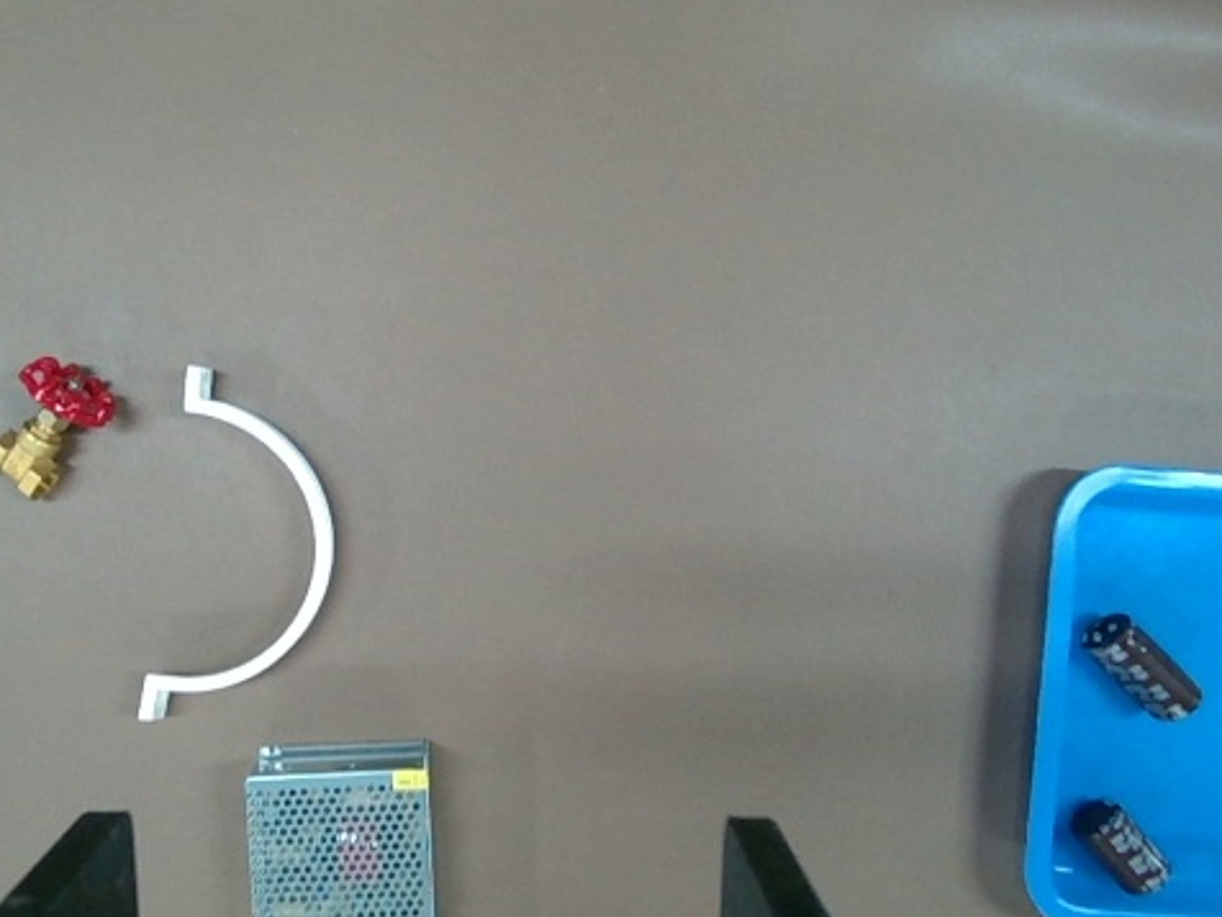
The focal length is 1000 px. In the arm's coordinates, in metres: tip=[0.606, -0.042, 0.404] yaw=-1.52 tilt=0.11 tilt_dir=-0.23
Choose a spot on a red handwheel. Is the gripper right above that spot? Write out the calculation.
Red handwheel: pixel (91, 407)
Where the gripper would land: (453, 617)
Offset right in the picture: about -0.192 m
Offset up in the picture: about 0.121 m
Picture right, in the arm's axes = (cos(yaw), sin(yaw)) = (cos(-1.52), sin(-1.52)) = (0.051, -0.999)
Picture up, in the arm's axes = (-sin(yaw), cos(yaw)) = (0.999, 0.051)
Move = offset right * picture right + offset up * picture up = -0.192 * (0.051, -0.999) + 0.121 * (0.999, 0.051) = (0.111, 0.198) m
Goal = tip + move = (0.606, -0.042) + (0.111, 0.198) = (0.717, 0.156) m
Length of the move = sqrt(0.111^2 + 0.198^2) = 0.227 m
Lined up (within 0.02 m)? 0.227 >= 0.02, so no
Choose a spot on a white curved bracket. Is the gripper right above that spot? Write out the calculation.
White curved bracket: pixel (324, 543)
Where the gripper would land: (453, 617)
Offset right in the picture: about -0.070 m
Offset up in the picture: about 0.045 m
Picture right, in the arm's axes = (cos(yaw), sin(yaw)) = (cos(-1.52), sin(-1.52)) = (0.051, -0.999)
Picture up, in the arm's axes = (-sin(yaw), cos(yaw)) = (0.999, 0.051)
Move = offset right * picture right + offset up * picture up = -0.070 * (0.051, -0.999) + 0.045 * (0.999, 0.051) = (0.041, 0.072) m
Goal = tip + move = (0.606, -0.042) + (0.041, 0.072) = (0.647, 0.030) m
Length of the move = sqrt(0.041^2 + 0.072^2) = 0.083 m
Lined up (within 0.02 m)? 0.083 >= 0.02, so no
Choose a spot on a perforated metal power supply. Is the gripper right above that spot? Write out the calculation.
Perforated metal power supply: pixel (342, 866)
Where the gripper would land: (453, 617)
Offset right in the picture: about -0.064 m
Offset up in the picture: about -0.131 m
Picture right, in the arm's axes = (cos(yaw), sin(yaw)) = (cos(-1.52), sin(-1.52)) = (0.051, -0.999)
Picture up, in the arm's axes = (-sin(yaw), cos(yaw)) = (0.999, 0.051)
Move = offset right * picture right + offset up * picture up = -0.064 * (0.051, -0.999) + (-0.131) * (0.999, 0.051) = (-0.134, 0.057) m
Goal = tip + move = (0.606, -0.042) + (-0.134, 0.057) = (0.472, 0.015) m
Length of the move = sqrt((-0.134)^2 + 0.057^2) = 0.146 m
Lined up (within 0.02 m)? 0.146 >= 0.02, so no
